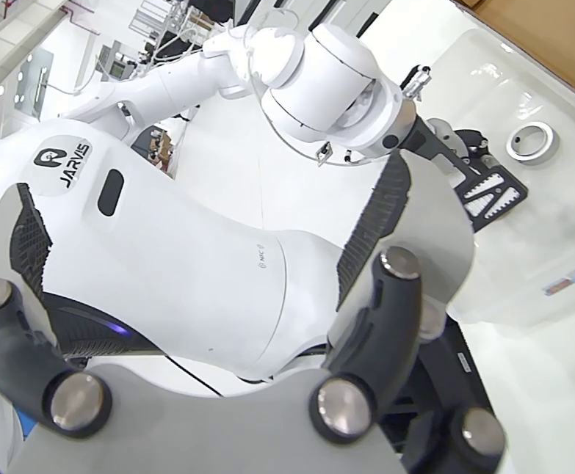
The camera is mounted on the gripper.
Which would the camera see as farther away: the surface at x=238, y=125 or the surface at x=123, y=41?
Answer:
The surface at x=123, y=41.
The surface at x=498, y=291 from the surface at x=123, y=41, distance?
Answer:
206.6 inches.
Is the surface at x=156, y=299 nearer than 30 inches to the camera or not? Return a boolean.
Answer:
True
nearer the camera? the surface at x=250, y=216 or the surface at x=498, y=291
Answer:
The surface at x=498, y=291.
